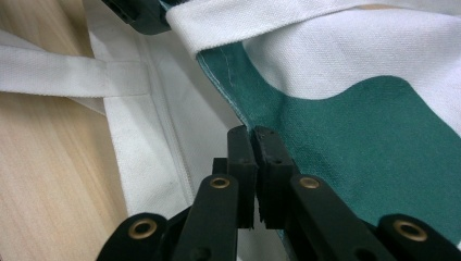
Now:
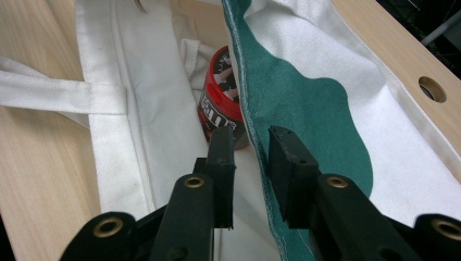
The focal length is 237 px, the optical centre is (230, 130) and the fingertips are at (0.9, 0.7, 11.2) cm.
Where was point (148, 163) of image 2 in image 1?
[184, 154]
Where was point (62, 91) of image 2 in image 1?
[69, 70]
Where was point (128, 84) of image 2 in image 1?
[149, 59]
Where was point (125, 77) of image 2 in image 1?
[144, 52]
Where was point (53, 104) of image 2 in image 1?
[58, 87]
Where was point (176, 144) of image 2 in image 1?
[215, 128]
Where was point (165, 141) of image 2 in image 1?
[202, 124]
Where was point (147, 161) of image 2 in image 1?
[182, 152]
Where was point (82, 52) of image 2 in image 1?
[90, 28]
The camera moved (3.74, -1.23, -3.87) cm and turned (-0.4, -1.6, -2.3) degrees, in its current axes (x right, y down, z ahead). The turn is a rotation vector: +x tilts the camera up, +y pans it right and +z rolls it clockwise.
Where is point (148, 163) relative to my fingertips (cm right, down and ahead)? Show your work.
Same point in image 1: (184, 154)
Lens distortion: small
Corrected for the turn = (184, 154) rotated by (0.4, 1.6, 2.3) degrees = (190, 150)
Shift in x = 190 - 148 = 42 px
Pixels from centre = 190 - 230 = -40 px
Depth = (focal length * move right - pixels from centre * move ahead) / shift = (237 * 3.74 - (-40) * (-3.87)) / 42 = (886.38 - 154.8) / 42 = 731.58 / 42 = 17.4 cm
Right of the camera = (x - centre x) * depth / focal length = (148 - 230) * 17.4 / 237 = -6.0 cm
Down from the camera = (y - centre y) * depth / focal length = (163 - 130) * 17.4 / 237 = 2.4 cm
Offset = (right, down, depth) - fingertips = (-6.0, 2.4, 17.4) - (0.9, 0.7, 11.2) = (-6.9, 1.7, 6.2) cm
Would closing now pinch that exact spot? no
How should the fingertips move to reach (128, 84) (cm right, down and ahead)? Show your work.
Same point in image 1: (149, 59)
Lens distortion: small
Corrected for the turn = (149, 59) rotated by (0.4, 1.6, 2.3) degrees = (159, 55)
Shift in x = 159 - 128 = 31 px
Pixels from centre = 159 - 230 = -71 px
Depth = (focal length * move right - pixels from centre * move ahead) / shift = (237 * 3.74 - (-71) * (-3.87)) / 31 = (886.38 - 274.77) / 31 = 611.61 / 31 = 19.7 cm
Right of the camera = (x - centre x) * depth / focal length = (128 - 230) * 19.7 / 237 = -8.5 cm
Down from the camera = (y - centre y) * depth / focal length = (84 - 130) * 19.7 / 237 = -3.8 cm
Offset = (right, down, depth) - fingertips = (-8.5, -3.8, 19.7) - (0.9, 0.7, 11.2) = (-9.4, -4.5, 8.5) cm
Would closing now pinch that exact spot? no
